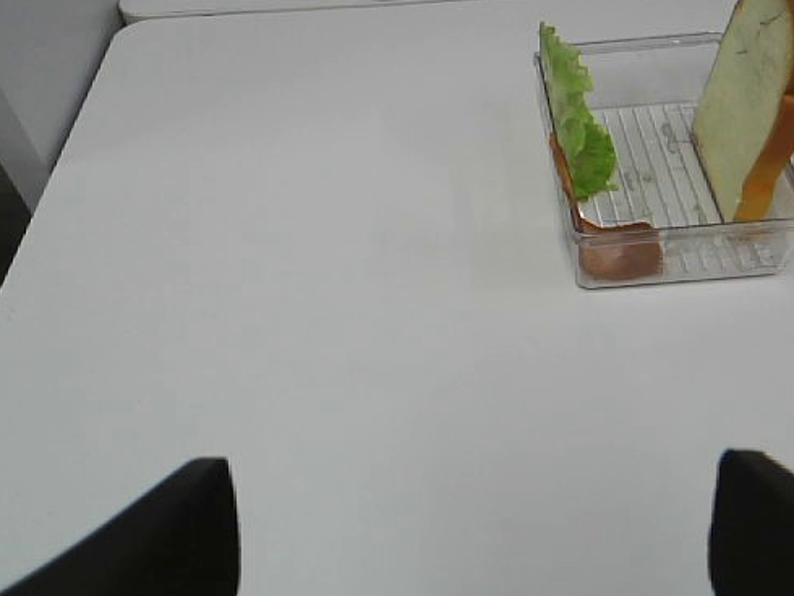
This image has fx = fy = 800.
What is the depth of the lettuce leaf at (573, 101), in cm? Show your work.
Physical span ~ 11.0 cm
Opposite edges: (553, 28), (599, 190)
Apparent span = sqrt((599 - 553)**2 + (190 - 28)**2) = 168 px
Depth = focal length * physical span / apparent span = 800 * 11.0 / 168 = 52.4 cm
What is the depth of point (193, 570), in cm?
10.2
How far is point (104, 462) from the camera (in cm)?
40.7
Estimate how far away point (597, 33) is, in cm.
65.2
